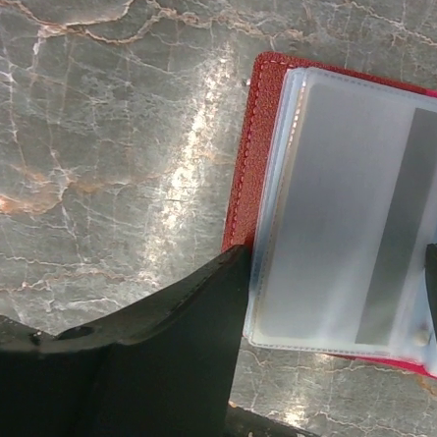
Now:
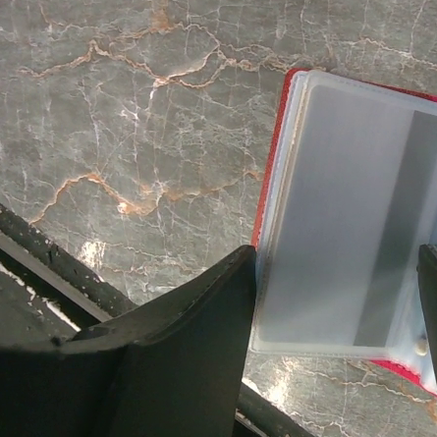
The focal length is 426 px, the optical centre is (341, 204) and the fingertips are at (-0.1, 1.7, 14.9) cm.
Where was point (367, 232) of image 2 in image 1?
[369, 230]
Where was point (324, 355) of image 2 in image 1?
[323, 351]
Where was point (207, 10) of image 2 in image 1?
out of view
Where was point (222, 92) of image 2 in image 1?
[157, 52]
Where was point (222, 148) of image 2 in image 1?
[161, 124]
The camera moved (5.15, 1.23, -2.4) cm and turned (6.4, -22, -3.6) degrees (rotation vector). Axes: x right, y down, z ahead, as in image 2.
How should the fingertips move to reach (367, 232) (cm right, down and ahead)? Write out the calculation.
Match in image 1: (369, 230)
Lens distortion: small
With the camera's turn undone = (369, 230) rotated by (-6.4, 22, 3.6) degrees = (545, 292)
Disparity in x = 545 - 367 = 178 px
Pixels from centre = 545 - 341 = 204 px
Depth = (focal length · move right - pixels from centre · move ahead) / disparity = (426 · 5.15 - 204 · (-2.4)) / 178 = (2193.9 - (-489.6)) / 178 = 2683.5 / 178 = 15.1 cm
Right of the camera = (x - centre x) · depth / focal length = (367 - 341) · 15.1 / 426 = 0.9 cm
Down from the camera = (y - centre y) · depth / focal length = (232 - 204) · 15.1 / 426 = 1.0 cm
Offset = (right, down, depth) - fingertips = (0.9, 1.0, 15.1) - (-0.1, 1.7, 14.9) = (1.0, -0.7, 0.2) cm
Would closing now pinch that exact spot? maybe
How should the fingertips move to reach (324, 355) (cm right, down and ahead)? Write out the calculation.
Match in image 1: (323, 351)
Lens distortion: small
With the camera's turn undone = (323, 351) rotated by (-6.4, 22, 3.6) degrees = (484, 421)
Disparity in x = 484 - 324 = 160 px
Pixels from centre = 484 - 341 = 143 px
Depth = (focal length · move right - pixels from centre · move ahead) / disparity = (426 · 5.15 - 143 · (-2.4)) / 160 = (2193.9 - (-343.2)) / 160 = 2537.1 / 160 = 15.9 cm
Right of the camera = (x - centre x) · depth / focal length = (324 - 341) · 15.9 / 426 = -0.6 cm
Down from the camera = (y - centre y) · depth / focal length = (355 - 204) · 15.9 / 426 = 5.6 cm
Offset = (right, down, depth) - fingertips = (-0.6, 5.6, 15.9) - (-0.1, 1.7, 14.9) = (-0.5, 3.9, 1.0) cm
Would closing now pinch that exact spot? no
